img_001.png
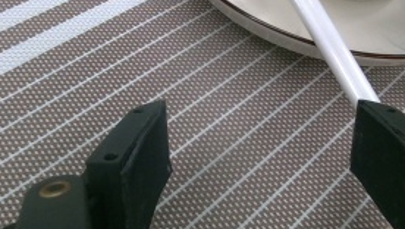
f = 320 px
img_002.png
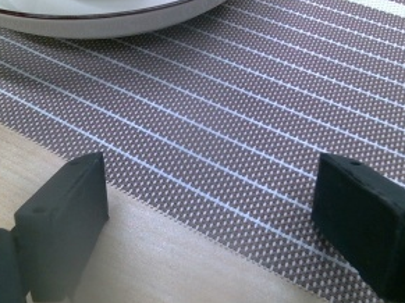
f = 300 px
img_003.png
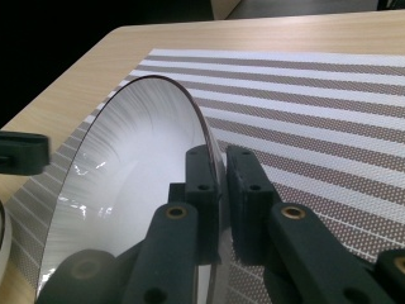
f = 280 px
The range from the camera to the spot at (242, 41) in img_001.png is 6.2 in.
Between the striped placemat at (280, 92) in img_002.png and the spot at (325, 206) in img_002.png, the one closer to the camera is the spot at (325, 206) in img_002.png.
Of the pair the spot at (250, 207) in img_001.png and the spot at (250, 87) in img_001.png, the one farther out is the spot at (250, 87) in img_001.png.
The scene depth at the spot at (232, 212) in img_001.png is 4.8 in.
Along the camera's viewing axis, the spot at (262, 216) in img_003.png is 3.0 in out.
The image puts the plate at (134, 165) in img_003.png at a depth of 6.9 in.
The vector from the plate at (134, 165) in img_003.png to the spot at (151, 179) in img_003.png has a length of 0.7 in.
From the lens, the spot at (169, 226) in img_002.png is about 4.0 in away.
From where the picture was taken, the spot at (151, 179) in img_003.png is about 6.6 in away.
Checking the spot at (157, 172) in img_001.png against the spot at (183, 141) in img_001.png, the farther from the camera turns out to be the spot at (183, 141) in img_001.png.
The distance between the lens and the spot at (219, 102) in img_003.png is 10.8 in.
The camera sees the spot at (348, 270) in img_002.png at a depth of 3.9 in.
